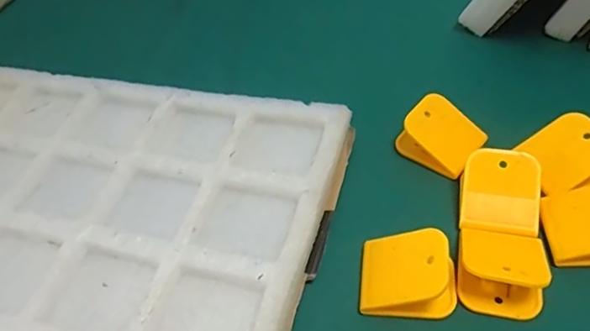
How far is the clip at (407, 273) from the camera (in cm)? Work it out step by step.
Edge pixels: (360, 273), (454, 273)
Physical size: about 5.6 cm
Size in pixels = 454 - 360 = 94 px
Focal length: about 520 px
Depth = focal length * physical size / size in pixels = 520 * 5.6 / 94 = 31.0 cm
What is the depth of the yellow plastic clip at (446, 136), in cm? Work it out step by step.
Edge pixels: (406, 115), (465, 162)
Physical size: about 5.7 cm
Size in pixels = sqrt((465 - 406)^2 + (162 - 115)^2) = 75 px
Depth = focal length * physical size / size in pixels = 520 * 5.7 / 75 = 39.5 cm
